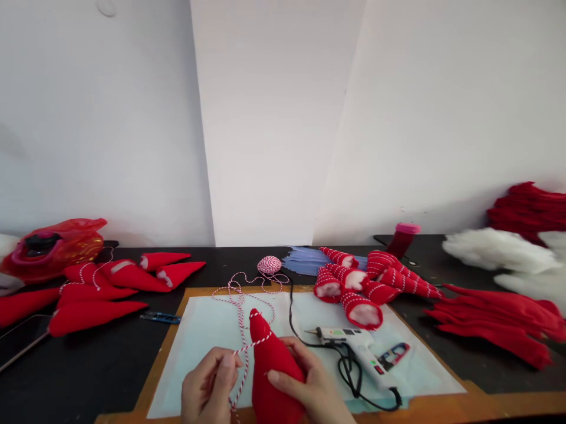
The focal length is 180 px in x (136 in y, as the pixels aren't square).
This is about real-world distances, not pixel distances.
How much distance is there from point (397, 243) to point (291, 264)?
0.46 meters

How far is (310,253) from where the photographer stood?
769 millimetres

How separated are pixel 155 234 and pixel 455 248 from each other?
1.25m

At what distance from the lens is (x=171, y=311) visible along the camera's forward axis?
0.43 meters

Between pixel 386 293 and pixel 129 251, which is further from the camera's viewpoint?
pixel 129 251

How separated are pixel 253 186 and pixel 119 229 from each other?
651 mm

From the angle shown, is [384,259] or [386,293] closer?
[386,293]

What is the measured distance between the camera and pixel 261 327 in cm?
27.0

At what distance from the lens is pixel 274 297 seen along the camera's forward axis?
51.9cm

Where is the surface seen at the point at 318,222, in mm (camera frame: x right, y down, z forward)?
(169, 67, 945)

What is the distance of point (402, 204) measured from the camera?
1003mm

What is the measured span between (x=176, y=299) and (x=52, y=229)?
0.54 metres

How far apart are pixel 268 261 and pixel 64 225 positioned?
753 millimetres

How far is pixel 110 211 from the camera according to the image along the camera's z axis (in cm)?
72.2

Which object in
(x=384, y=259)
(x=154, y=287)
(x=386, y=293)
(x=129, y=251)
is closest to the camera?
(x=154, y=287)

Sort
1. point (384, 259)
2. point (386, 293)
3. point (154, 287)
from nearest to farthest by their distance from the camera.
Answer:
1. point (154, 287)
2. point (386, 293)
3. point (384, 259)

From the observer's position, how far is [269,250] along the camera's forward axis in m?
0.77

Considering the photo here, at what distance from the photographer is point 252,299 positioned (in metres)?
0.50

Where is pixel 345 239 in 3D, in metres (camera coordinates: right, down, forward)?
(0.319, 0.190, 1.017)

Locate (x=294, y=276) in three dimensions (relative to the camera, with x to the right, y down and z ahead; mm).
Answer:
(34, 287, 624)

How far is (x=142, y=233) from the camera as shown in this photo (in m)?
0.75

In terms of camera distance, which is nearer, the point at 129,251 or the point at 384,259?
the point at 384,259

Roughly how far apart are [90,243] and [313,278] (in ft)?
2.67
